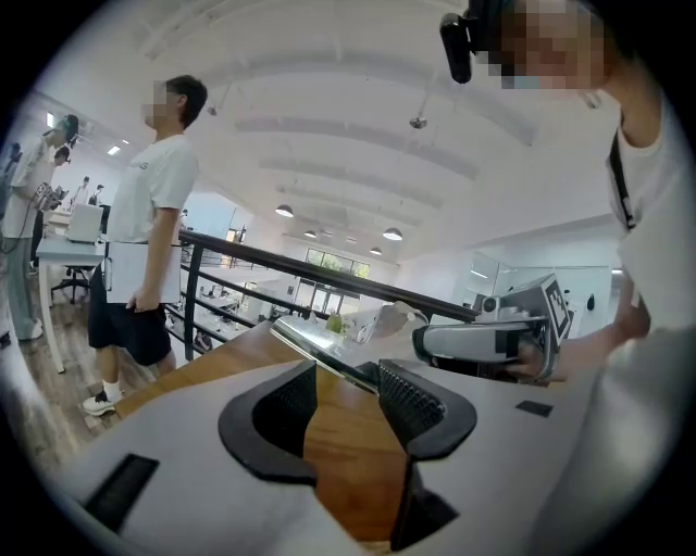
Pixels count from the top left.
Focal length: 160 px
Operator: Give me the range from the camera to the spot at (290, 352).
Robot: Roughly 19.5 in
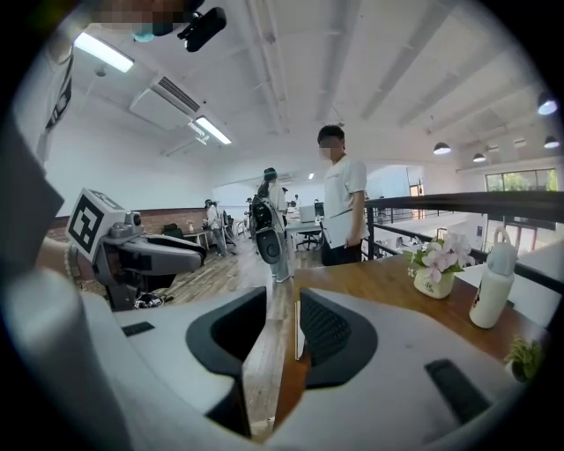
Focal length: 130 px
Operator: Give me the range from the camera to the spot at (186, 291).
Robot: Roughly 65.8 in
